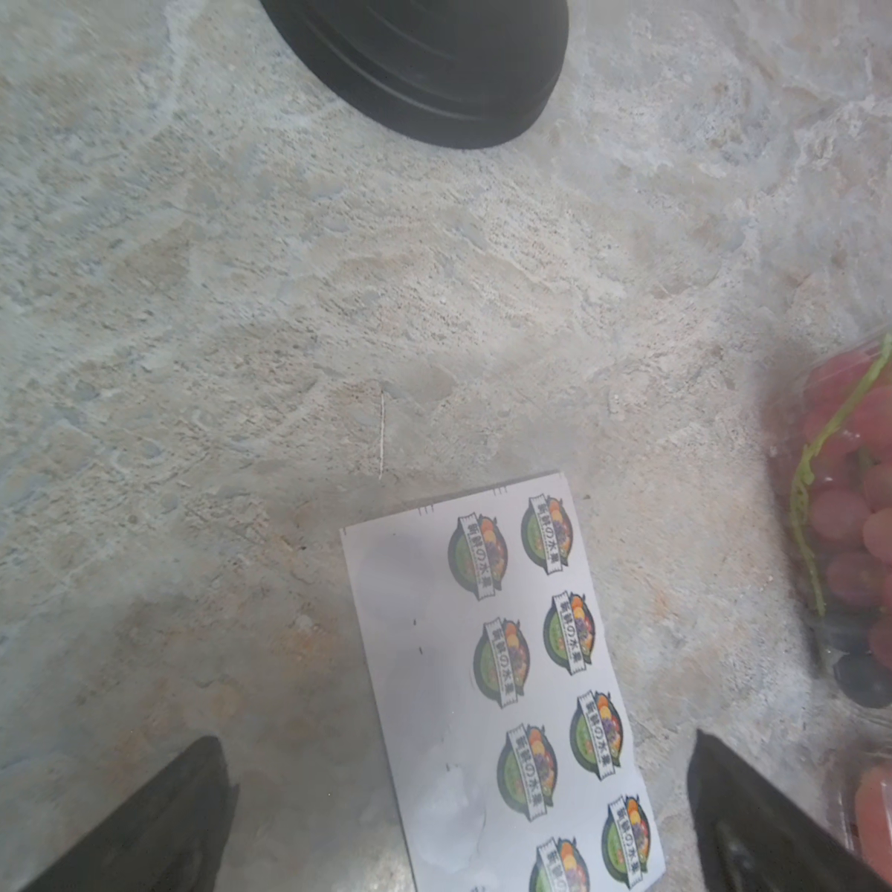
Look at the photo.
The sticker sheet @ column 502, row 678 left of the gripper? No
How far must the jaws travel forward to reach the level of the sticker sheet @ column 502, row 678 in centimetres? 3.8 cm
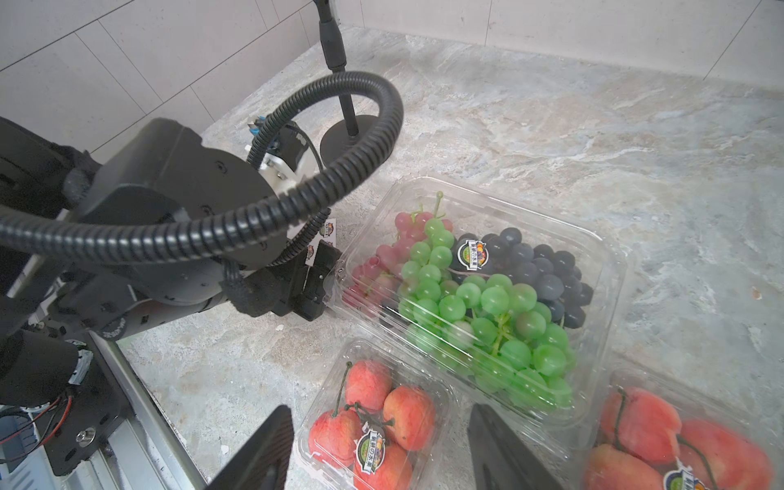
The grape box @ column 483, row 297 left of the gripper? No
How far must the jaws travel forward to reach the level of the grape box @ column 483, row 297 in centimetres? 10.7 cm
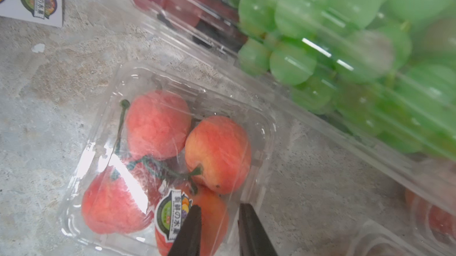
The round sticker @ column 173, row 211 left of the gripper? Yes
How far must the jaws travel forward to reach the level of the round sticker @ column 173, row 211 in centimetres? 1.0 cm
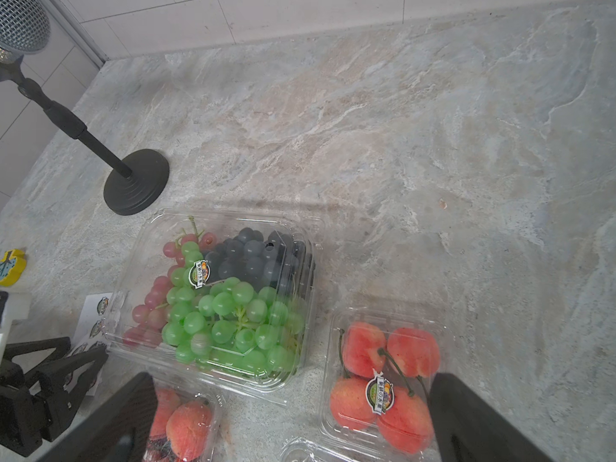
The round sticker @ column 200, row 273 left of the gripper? Yes
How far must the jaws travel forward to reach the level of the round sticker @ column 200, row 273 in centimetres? 15.2 cm
